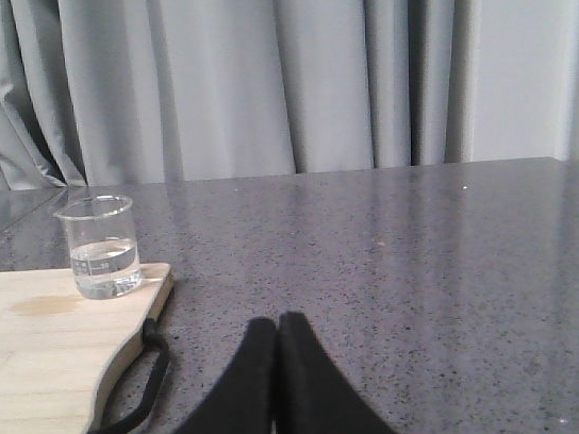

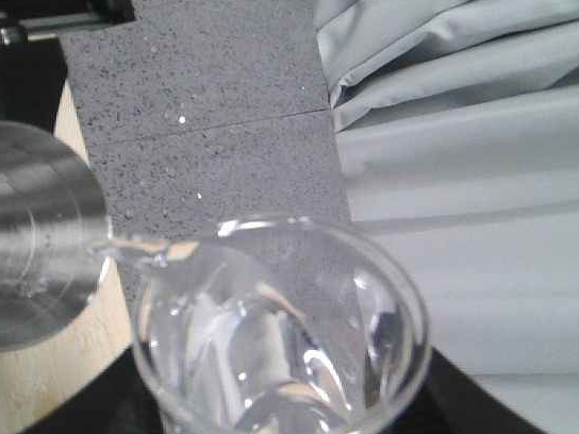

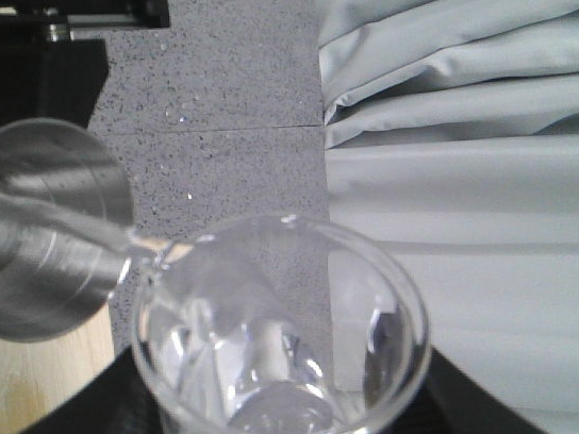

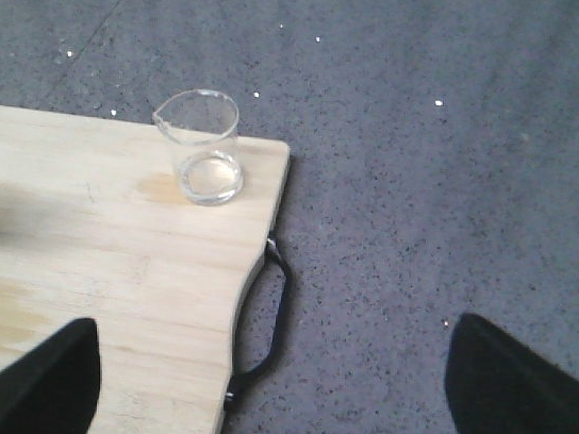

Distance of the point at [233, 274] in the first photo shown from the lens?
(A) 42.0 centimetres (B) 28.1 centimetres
A

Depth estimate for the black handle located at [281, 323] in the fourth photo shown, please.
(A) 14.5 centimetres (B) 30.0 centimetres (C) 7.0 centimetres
B

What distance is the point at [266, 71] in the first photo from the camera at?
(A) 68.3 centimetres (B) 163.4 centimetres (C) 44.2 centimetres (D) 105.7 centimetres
A

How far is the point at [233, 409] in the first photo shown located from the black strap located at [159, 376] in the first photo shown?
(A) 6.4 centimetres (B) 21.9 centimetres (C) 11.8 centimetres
B

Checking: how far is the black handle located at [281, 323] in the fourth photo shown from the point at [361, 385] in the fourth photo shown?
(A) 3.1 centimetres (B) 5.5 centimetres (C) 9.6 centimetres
B

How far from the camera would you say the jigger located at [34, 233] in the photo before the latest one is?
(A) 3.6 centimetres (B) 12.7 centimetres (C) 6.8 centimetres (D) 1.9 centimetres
B

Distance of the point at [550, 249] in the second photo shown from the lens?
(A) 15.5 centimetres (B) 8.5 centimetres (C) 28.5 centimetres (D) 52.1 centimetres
D

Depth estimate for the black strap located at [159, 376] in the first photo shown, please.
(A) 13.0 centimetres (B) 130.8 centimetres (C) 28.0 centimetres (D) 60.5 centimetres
C

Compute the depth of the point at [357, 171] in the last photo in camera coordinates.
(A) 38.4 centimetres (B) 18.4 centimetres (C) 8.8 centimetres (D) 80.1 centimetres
A

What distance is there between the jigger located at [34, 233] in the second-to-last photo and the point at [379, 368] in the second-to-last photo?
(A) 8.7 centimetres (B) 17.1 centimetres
A

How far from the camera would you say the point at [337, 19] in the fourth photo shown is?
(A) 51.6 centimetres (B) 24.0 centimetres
A

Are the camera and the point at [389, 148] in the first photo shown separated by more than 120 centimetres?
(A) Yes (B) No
B

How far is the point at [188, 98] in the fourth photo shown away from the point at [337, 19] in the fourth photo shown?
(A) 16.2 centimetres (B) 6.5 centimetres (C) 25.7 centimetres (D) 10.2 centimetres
C

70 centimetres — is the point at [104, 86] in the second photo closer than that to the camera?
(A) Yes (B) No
A

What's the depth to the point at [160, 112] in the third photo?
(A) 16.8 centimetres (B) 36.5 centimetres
B

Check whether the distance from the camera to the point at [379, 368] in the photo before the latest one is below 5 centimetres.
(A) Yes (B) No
B

